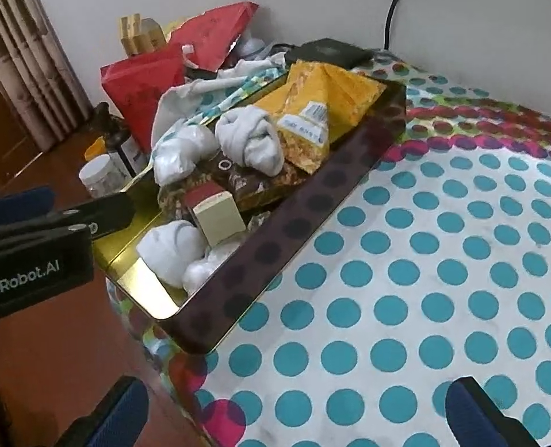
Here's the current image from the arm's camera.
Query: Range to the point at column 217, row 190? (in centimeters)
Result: 25.3 cm
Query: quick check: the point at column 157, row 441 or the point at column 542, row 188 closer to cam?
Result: the point at column 542, row 188
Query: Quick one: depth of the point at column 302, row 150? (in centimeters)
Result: 27.8 cm
